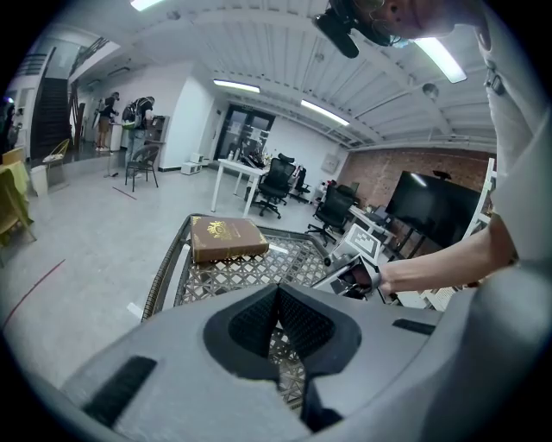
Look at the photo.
[request] From the surface at (292, 104), how far is the surface at (393, 198)?
[reply] 3.56 metres
[request] Who's closer to the camera, the surface at (215, 154) or the surface at (167, 153)?
[reply] The surface at (167, 153)
[request] Identify the one closer to the camera: the surface at (362, 239) or the surface at (292, 104).
[reply] The surface at (362, 239)
